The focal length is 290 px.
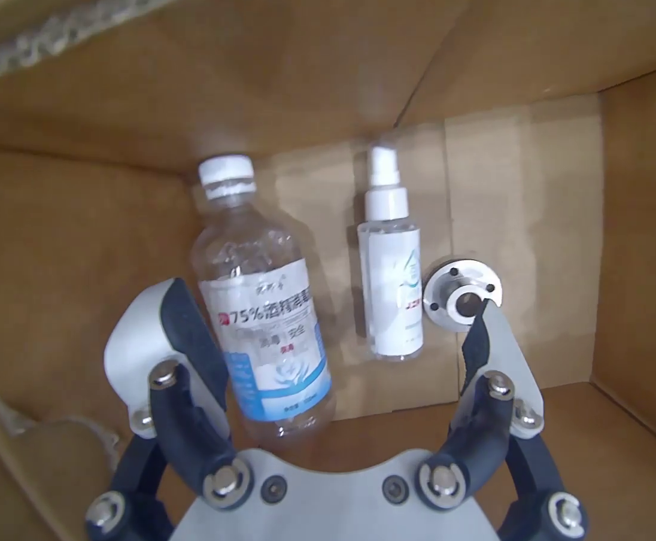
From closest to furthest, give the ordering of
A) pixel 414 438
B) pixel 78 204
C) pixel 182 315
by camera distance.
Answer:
pixel 182 315, pixel 78 204, pixel 414 438

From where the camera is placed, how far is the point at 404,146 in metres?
0.19

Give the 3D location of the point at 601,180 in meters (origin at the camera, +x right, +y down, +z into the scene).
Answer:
(0.193, -0.065, 0.188)

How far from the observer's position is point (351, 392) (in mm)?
241

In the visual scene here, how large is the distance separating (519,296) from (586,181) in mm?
92

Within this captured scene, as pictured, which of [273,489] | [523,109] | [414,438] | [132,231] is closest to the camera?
[273,489]

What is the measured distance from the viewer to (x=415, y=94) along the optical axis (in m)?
0.14

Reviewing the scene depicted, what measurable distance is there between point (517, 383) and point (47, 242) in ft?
0.59

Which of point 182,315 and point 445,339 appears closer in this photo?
point 182,315

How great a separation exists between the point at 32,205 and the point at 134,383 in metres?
0.09

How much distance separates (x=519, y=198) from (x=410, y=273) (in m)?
0.10

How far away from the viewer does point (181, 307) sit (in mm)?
100

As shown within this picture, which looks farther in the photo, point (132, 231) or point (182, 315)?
point (132, 231)

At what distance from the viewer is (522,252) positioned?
20.4 cm

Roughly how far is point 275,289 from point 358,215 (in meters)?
0.08

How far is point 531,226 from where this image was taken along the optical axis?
199mm

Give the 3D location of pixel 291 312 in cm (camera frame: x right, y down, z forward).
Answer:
(-2.2, 2.5, 17.3)

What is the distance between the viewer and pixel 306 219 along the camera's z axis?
214 millimetres

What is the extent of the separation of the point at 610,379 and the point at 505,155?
0.19 meters

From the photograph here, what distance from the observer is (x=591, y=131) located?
7.16 inches

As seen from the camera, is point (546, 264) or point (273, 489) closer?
point (273, 489)

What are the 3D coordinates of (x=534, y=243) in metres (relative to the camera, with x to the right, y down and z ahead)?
(0.151, -0.020, 0.202)

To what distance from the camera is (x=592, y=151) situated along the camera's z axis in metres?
0.18
